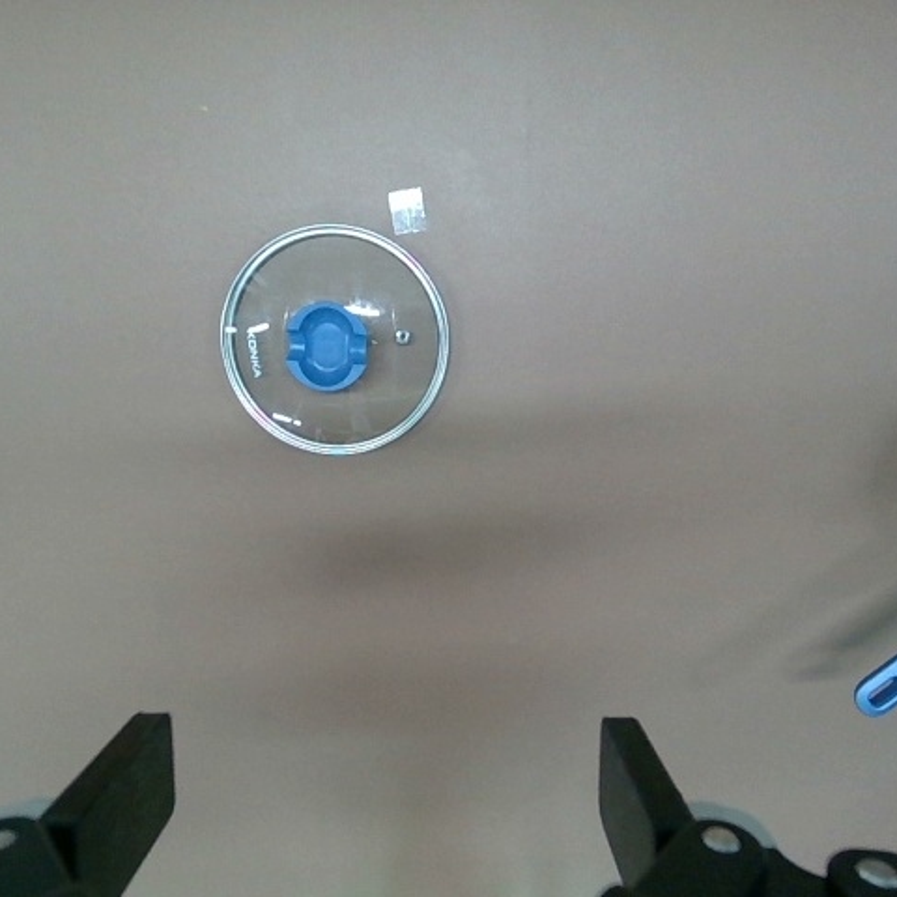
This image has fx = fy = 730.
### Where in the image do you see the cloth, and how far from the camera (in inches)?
No cloth in view, so I can't say.

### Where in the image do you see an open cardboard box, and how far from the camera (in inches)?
I'd need a view that shows the open cardboard box, and this one doesn't.

